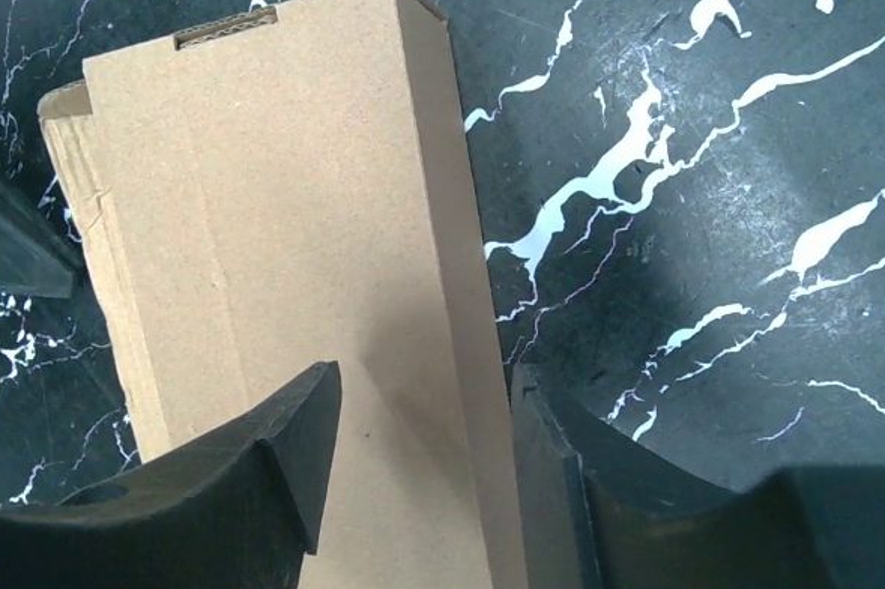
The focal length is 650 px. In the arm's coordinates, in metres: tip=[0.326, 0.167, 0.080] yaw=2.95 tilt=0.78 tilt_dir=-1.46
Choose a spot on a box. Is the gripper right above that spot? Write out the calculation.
Box: pixel (256, 141)
Spot straight below the gripper: (437, 363)
Error right in the image ~ -0.045 m
Error up in the image ~ 0.054 m
Image right, in the arm's axes = (cos(yaw), sin(yaw)) = (cos(2.95), sin(2.95)) = (-0.982, 0.190)
Image up, in the arm's axes = (-sin(yaw), cos(yaw)) = (-0.190, -0.982)
Move = error right * image right + error up * image up = -0.045 * (-0.982, 0.190) + 0.054 * (-0.190, -0.982) = (0.034, -0.062) m
Goal = tip + move = (0.326, 0.167) + (0.034, -0.062) = (0.360, 0.105) m
Distance to move = sqrt(0.034**2 + (-0.062)**2) = 0.071 m
Lined up (within 0.02 m)? 0.071 >= 0.02, so no
